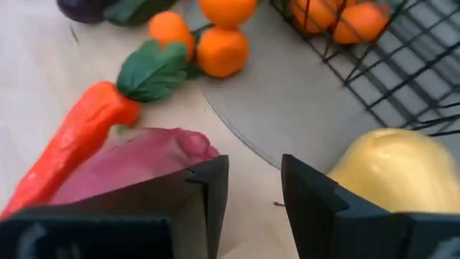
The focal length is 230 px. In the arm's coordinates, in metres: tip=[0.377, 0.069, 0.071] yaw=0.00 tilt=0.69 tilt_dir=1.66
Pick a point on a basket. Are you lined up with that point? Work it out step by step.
Basket: pixel (401, 78)
Spot straight below the gripper: (251, 186)
Offset right in the image ~ 0.137 m
Offset up in the image ~ 0.095 m
Image right, in the arm's axes = (cos(yaw), sin(yaw)) = (cos(0.00), sin(0.00)) = (1.000, 0.000)
Image up, in the arm's axes = (-sin(yaw), cos(yaw)) = (0.000, 1.000)
Move = offset right * image right + offset up * image up = 0.137 * (1.000, 0.000) + 0.095 * (0.000, 1.000) = (0.137, 0.095) m
New position = tip + move = (0.377, 0.069) + (0.137, 0.095) = (0.514, 0.164) m
Distance to move = sqrt(0.137**2 + 0.095**2) = 0.167 m
Lined up (within 0.02 m)? 0.167 >= 0.02, so no
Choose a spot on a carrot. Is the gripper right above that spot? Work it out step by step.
Carrot: pixel (103, 108)
Spot straight below the gripper: (251, 186)
Offset right in the image ~ -0.105 m
Offset up in the image ~ 0.049 m
Image right, in the arm's axes = (cos(yaw), sin(yaw)) = (cos(0.00), sin(0.00)) = (1.000, 0.000)
Image up, in the arm's axes = (-sin(yaw), cos(yaw)) = (0.000, 1.000)
Move = offset right * image right + offset up * image up = -0.105 * (1.000, 0.000) + 0.049 * (0.000, 1.000) = (-0.105, 0.049) m
New position = tip + move = (0.377, 0.069) + (-0.105, 0.049) = (0.272, 0.118) m
Distance to move = sqrt((-0.105)**2 + 0.049**2) = 0.116 m
Lined up (within 0.02 m)? 0.116 >= 0.02, so no
